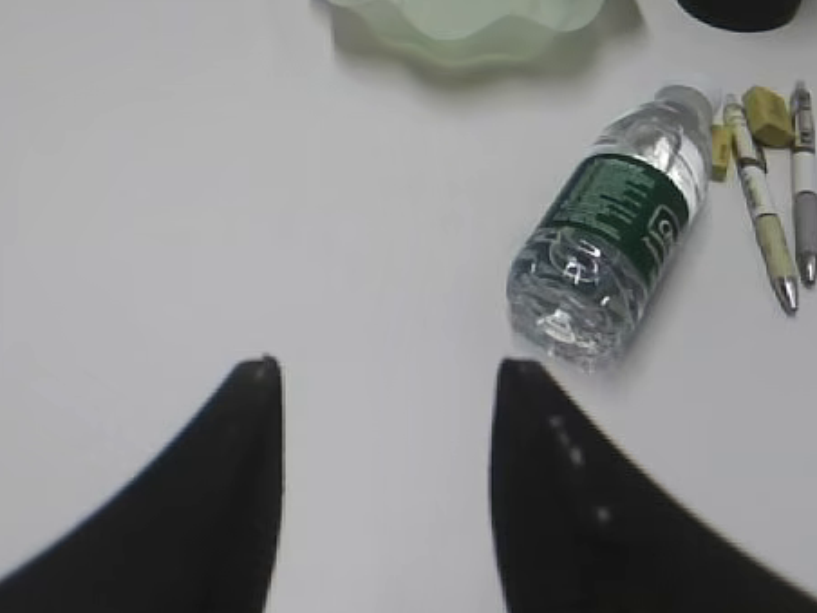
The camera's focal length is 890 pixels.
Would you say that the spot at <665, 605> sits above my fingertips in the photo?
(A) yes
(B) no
B
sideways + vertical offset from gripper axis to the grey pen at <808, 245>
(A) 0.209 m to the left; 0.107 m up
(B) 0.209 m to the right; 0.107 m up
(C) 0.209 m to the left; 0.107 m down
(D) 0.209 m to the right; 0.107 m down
D
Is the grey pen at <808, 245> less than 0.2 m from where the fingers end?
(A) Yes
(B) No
B
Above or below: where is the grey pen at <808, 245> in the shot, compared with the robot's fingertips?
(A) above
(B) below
A
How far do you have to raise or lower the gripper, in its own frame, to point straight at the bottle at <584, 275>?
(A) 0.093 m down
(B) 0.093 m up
A
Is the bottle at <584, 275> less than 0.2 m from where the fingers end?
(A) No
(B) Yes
A
